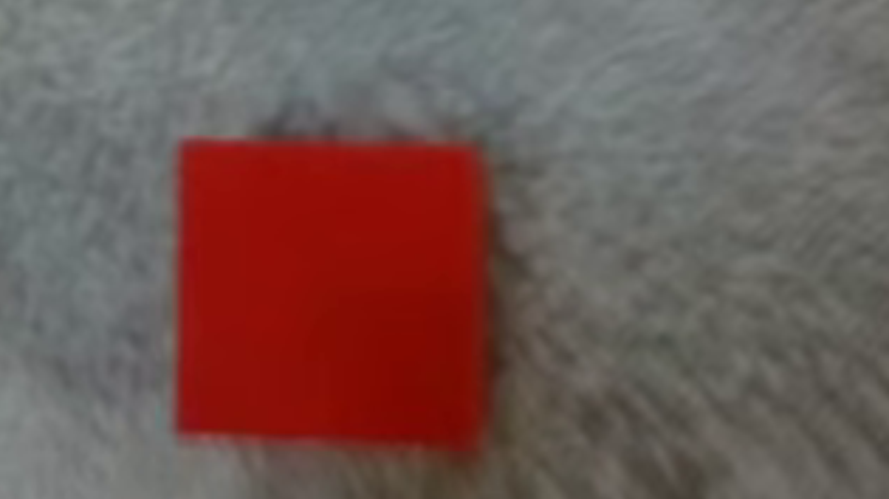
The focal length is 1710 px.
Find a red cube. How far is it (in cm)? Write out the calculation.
Position in the image: (331, 288)
Endpoints: (179, 293), (489, 293)
Apparent size = 489 - 179 = 310 px
True size ≈ 4.1 cm
Distance = focal length × true size / apparent size = 1710 × 4.1 / 310 = 22.6 cm
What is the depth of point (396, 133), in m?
0.26
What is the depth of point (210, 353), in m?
0.23
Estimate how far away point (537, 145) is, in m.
0.26
